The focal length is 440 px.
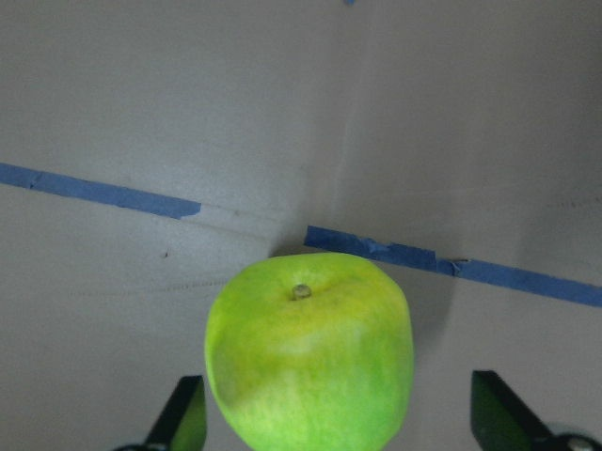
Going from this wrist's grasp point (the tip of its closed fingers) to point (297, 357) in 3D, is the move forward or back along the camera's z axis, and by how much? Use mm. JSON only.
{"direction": "back", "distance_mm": 25}

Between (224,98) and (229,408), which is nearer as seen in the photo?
(229,408)

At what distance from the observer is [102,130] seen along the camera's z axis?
199 mm

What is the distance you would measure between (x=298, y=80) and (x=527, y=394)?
183mm

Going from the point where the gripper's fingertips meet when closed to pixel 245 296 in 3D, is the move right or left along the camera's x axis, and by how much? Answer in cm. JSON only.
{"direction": "left", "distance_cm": 3.2}

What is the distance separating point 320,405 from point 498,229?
0.11 meters

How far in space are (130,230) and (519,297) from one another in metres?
0.18

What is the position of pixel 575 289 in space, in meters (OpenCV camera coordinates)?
(0.122, 0.029, 0.195)

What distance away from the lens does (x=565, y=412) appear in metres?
0.21

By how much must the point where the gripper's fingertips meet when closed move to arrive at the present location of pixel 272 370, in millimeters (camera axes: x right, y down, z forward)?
(-21, -13, -25)

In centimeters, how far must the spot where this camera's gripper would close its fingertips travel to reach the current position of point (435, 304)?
7.0

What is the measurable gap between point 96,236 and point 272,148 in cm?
9.8

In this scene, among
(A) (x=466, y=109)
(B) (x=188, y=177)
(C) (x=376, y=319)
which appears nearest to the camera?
(C) (x=376, y=319)

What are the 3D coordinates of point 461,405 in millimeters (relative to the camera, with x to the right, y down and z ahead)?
(78, 89, 216)

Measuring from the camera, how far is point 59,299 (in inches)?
8.86

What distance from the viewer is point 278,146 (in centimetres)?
19.3

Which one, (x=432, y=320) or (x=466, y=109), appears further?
(x=432, y=320)

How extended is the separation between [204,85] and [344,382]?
0.440 ft

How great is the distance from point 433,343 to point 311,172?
0.10 m

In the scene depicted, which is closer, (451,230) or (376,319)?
(376,319)

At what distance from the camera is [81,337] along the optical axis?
9.04 inches

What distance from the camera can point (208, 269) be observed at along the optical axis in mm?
212

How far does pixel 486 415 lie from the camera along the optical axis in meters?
0.13

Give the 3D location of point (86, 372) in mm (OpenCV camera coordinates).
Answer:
(-117, 79, 235)

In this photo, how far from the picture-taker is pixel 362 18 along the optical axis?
17.6 centimetres

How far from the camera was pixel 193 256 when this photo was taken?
0.692 ft

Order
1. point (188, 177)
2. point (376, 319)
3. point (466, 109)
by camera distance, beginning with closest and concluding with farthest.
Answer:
point (376, 319)
point (466, 109)
point (188, 177)
